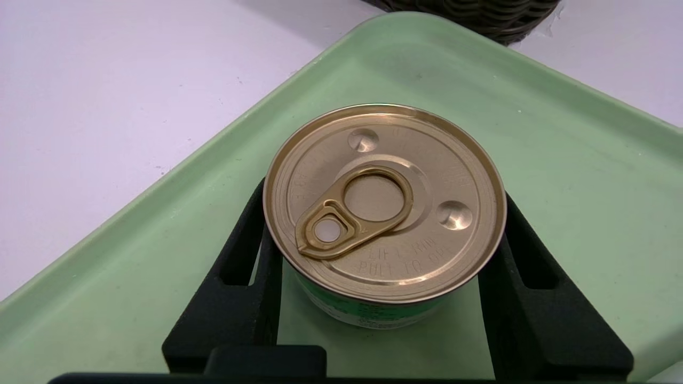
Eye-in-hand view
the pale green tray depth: 5.8 inches
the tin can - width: 2.5 inches
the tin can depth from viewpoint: 3.7 inches
